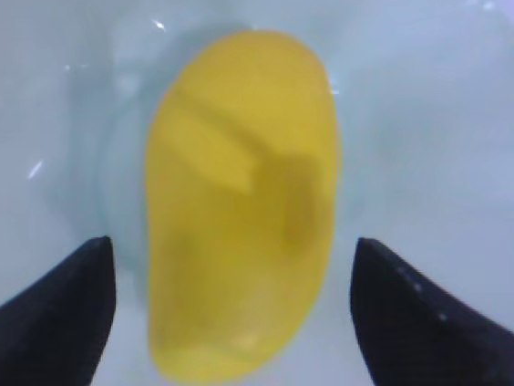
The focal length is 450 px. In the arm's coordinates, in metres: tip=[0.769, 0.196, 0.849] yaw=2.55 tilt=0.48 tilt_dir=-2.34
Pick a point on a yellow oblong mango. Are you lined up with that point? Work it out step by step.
Yellow oblong mango: pixel (240, 204)
Going straight down, the gripper lands at: (226, 261)
Offset right in the picture ≈ 0.005 m
Offset up in the picture ≈ 0.016 m
Picture right, in the arm's axes = (cos(yaw), sin(yaw)) = (cos(2.55), sin(2.55)) = (-0.830, 0.558)
Picture up, in the arm's axes = (-sin(yaw), cos(yaw)) = (-0.558, -0.830)
Move = offset right * picture right + offset up * picture up = 0.005 * (-0.830, 0.558) + 0.016 * (-0.558, -0.830) = (-0.013, -0.010) m
New position = tip + move = (0.769, 0.196) + (-0.013, -0.010) = (0.756, 0.186) m
Distance to move = sqrt((-0.013)^2 + (-0.010)^2) = 0.016 m
Lined up (within 0.02 m)? 0.016 < 0.02, so yes
